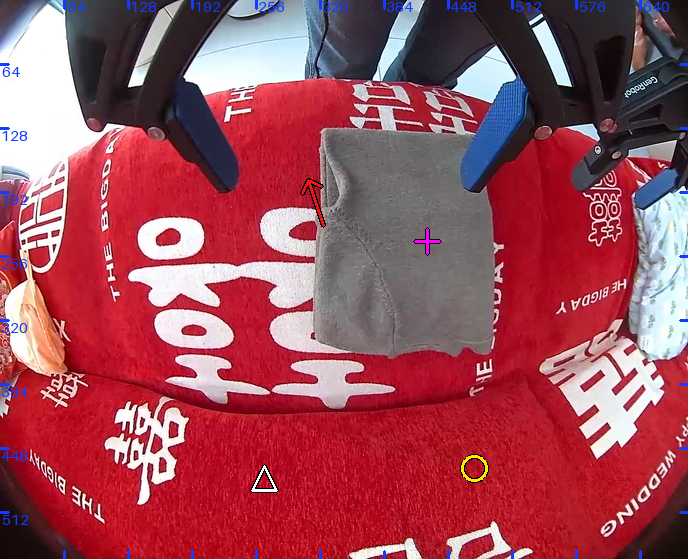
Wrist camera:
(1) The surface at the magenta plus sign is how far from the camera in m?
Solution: 0.288 m.
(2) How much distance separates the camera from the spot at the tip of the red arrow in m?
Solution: 0.309 m.
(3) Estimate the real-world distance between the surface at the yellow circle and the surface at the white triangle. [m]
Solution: 0.269 m.
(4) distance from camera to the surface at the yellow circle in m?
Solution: 0.240 m.
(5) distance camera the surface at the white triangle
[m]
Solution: 0.234 m.
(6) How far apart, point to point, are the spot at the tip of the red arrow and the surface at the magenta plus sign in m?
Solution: 0.159 m.
